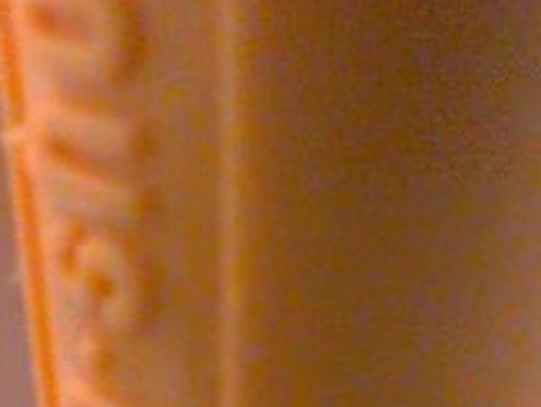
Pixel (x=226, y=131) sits 5 cm from the camera.
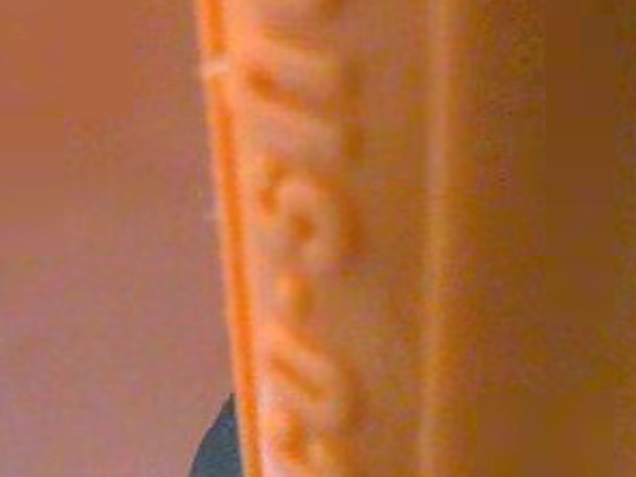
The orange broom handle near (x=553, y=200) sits 5 cm from the camera.
